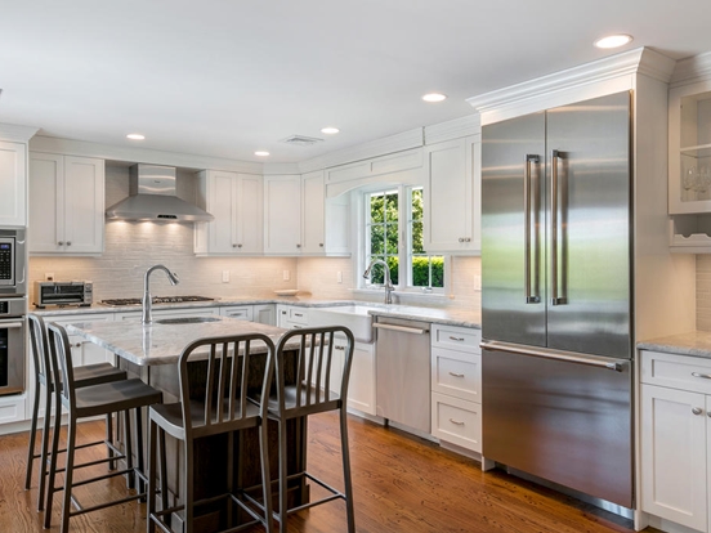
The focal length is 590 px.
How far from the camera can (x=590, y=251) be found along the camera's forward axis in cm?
303

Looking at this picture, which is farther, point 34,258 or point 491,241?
point 34,258

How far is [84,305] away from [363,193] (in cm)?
275

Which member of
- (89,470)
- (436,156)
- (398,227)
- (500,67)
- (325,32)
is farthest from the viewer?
(398,227)

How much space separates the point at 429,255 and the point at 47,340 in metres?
3.12

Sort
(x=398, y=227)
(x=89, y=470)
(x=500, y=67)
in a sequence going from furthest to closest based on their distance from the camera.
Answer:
(x=398, y=227) → (x=89, y=470) → (x=500, y=67)

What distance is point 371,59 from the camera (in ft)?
9.87

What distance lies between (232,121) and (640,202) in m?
2.85

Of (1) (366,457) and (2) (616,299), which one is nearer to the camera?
(2) (616,299)

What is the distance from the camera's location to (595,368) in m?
3.00

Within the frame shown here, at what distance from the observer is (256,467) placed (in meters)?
3.03

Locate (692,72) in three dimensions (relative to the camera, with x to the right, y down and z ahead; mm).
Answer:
(1720, -990, 2980)

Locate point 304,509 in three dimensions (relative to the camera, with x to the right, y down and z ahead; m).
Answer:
(-0.25, 1.21, 2.95)

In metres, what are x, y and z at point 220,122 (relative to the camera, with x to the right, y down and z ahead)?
(-1.01, -1.08, 4.41)

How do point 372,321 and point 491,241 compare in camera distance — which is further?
point 372,321

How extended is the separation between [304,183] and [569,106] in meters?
3.44

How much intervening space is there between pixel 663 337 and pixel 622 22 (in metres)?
1.54

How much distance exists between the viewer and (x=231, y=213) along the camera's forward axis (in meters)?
5.94

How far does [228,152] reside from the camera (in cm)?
560

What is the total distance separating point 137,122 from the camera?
4.42 meters

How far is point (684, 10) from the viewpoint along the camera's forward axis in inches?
94.4

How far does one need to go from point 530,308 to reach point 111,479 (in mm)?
2681

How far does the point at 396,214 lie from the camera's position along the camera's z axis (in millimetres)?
5555
